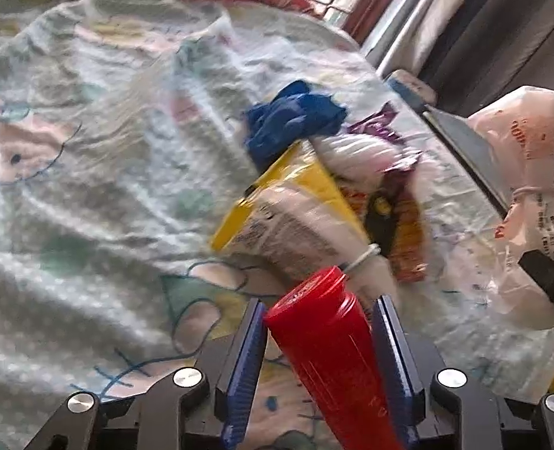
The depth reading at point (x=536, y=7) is 151.1 centimeters.
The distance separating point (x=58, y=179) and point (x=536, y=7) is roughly 253.9 centimeters.
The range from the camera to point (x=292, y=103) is 21.5 centimeters.
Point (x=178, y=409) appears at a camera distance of 6.6 centimeters.
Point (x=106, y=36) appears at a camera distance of 25.6 centimeters.
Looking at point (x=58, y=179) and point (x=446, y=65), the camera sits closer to point (x=58, y=179).
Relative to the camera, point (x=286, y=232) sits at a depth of 16.8 centimeters.
